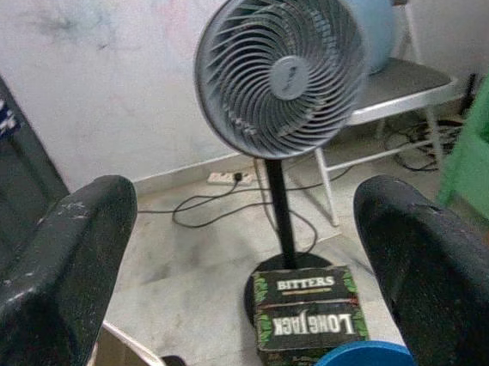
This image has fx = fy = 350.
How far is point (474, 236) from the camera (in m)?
0.064
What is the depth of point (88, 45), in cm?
114.0
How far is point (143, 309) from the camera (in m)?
1.014
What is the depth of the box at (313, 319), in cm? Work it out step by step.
Actual size ≈ 22.8 cm
Endpoints: (254, 324), (362, 316)
Apparent size = √((362 − 254)² + (324 − 316)²) = 108 px
Depth = focal length × actual size / apparent size = 350 × 22.8 / 108 = 73.9 cm
